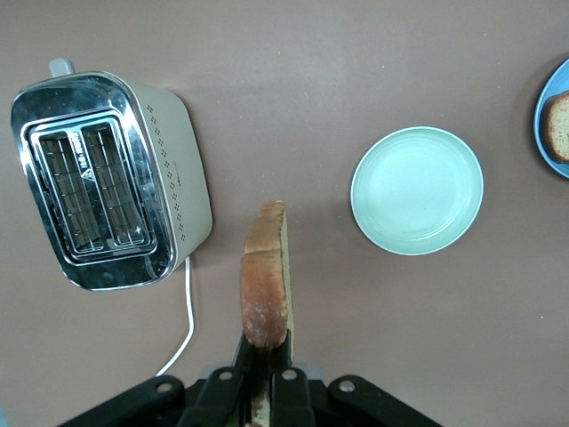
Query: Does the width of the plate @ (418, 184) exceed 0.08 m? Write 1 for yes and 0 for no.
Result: 1
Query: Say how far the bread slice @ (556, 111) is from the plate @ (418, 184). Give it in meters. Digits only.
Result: 0.210
